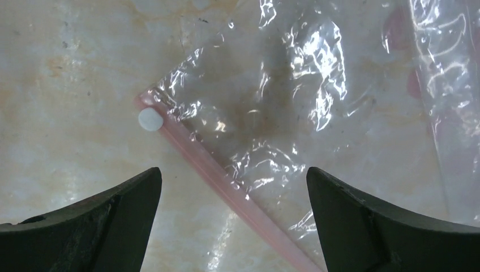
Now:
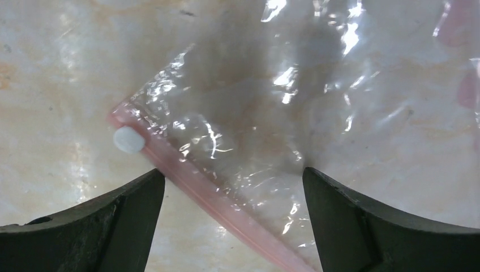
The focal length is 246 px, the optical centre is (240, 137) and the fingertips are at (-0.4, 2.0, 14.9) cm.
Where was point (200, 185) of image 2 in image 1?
[207, 163]
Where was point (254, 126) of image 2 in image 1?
[251, 111]
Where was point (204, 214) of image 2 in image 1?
[208, 194]
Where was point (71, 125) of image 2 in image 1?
[103, 108]
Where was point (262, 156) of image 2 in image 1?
[258, 137]
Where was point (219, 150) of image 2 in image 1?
[223, 131]
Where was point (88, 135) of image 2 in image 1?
[116, 116]
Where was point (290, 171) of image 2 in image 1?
[282, 153]
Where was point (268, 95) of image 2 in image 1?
[262, 85]
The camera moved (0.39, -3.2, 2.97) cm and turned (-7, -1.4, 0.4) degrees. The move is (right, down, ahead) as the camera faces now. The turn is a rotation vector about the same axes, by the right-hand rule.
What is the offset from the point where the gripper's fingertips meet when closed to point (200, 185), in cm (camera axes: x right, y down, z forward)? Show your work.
Match in image 1: (207, 163)
Lens distortion: small
Corrected for the turn = (207, 163) rotated by (7, 1.4, -0.4) degrees = (213, 133)
Parallax in y = 133 - 185 = -52 px
Pixels from centre = 133 - 137 = -4 px
Depth = (focal length · move down - pixels from centre · move ahead) / parallax = (246 · (-3.2) - (-4) · 2.97) / (-52) = (-787.2 - (-11.88)) / (-52) = -775.32 / (-52) = 14.9 cm
Right of the camera = (x - centre x) · depth / focal length = (200 - 240) · 14.9 / 246 = -2.4 cm
Down from the camera = (y - centre y) · depth / focal length = (185 - 137) · 14.9 / 246 = 2.9 cm
From the fingertips = (right, down, depth) - fingertips = (-2.4, 2.9, 14.9) - (-0.4, 2.0, 14.9) = (-2.0, 0.9, 0.0) cm
If I closed now, would that point be between the fingertips? maybe
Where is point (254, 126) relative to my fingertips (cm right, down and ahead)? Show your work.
Match in image 1: (251, 111)
Lens distortion: small
Corrected for the turn = (251, 111) rotated by (7, 1.4, -0.4) degrees = (257, 80)
Parallax in y = 80 - 126 = -46 px
Pixels from centre = 80 - 137 = -57 px
Depth = (focal length · move down - pixels from centre · move ahead) / parallax = (246 · (-3.2) - (-57) · 2.97) / (-46) = (-787.2 - (-169.29)) / (-46) = -617.91 / (-46) = 13.4 cm
Right of the camera = (x - centre x) · depth / focal length = (254 - 240) · 13.4 / 246 = 0.8 cm
Down from the camera = (y - centre y) · depth / focal length = (126 - 137) · 13.4 / 246 = -0.6 cm
From the fingertips = (right, down, depth) - fingertips = (0.8, -0.6, 13.4) - (-0.4, 2.0, 14.9) = (1.2, -2.6, -1.5) cm
If I closed now, would that point be between the fingertips? no
